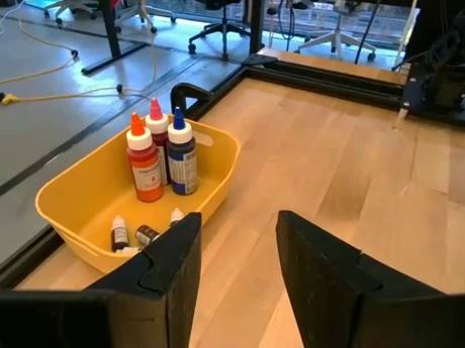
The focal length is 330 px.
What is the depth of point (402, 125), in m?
0.547
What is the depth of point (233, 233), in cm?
38.1
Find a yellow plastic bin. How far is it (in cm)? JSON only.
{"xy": [87, 195], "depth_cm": 38.2}
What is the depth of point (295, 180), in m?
0.448
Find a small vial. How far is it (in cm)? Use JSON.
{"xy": [144, 231], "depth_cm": 36.4}
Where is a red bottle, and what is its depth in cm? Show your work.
Pixel: (142, 147)
Opposite edges: (129, 159), (157, 154)
Size in pixels = √((157 − 129)² + (159 − 154)²) = 28 px
Real size ≈ 3.3 cm
Distance from the camera = focal length × real size / size in pixels = 330 × 3.3 / 28 = 38.9 cm
